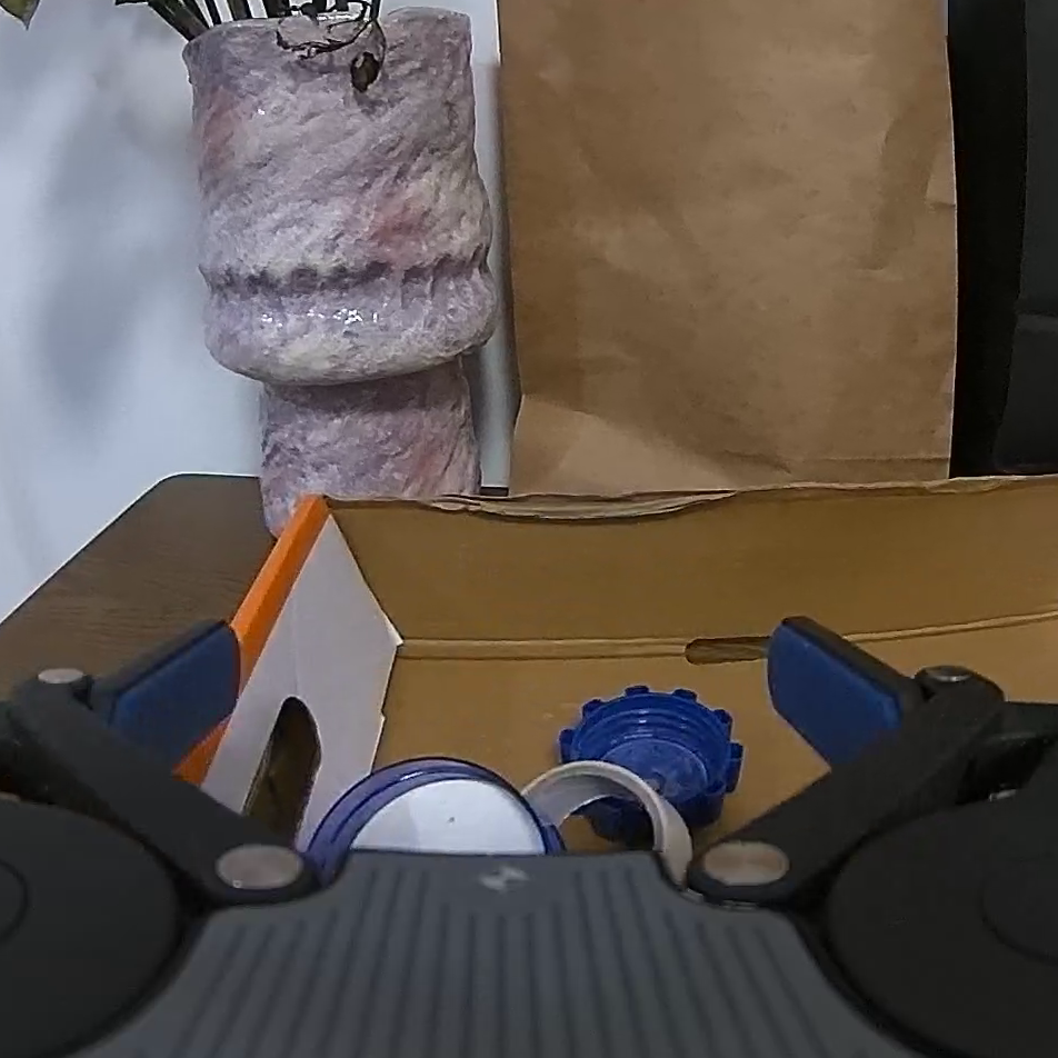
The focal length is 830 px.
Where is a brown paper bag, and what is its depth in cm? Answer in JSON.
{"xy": [729, 158], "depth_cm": 33.3}
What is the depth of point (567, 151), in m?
0.362
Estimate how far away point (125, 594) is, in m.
0.359
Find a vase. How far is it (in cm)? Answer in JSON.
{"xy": [346, 212], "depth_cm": 30.7}
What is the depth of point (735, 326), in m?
0.349
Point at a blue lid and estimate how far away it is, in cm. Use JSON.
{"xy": [674, 739], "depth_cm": 23.5}
